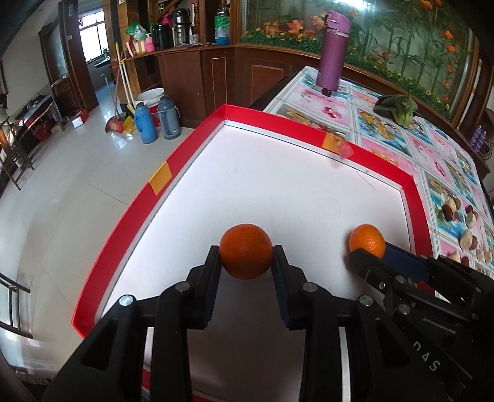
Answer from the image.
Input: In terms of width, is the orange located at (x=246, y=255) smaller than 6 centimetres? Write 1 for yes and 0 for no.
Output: 1
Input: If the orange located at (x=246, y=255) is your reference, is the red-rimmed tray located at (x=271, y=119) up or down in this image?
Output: up
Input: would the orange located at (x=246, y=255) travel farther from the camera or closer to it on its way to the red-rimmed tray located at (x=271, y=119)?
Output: farther
